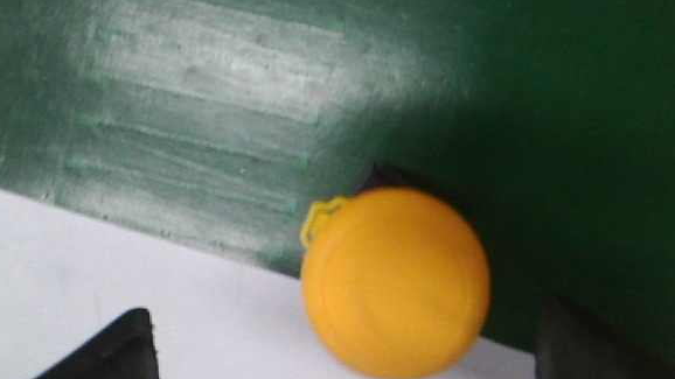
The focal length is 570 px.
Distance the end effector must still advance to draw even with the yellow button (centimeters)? 2.9cm.
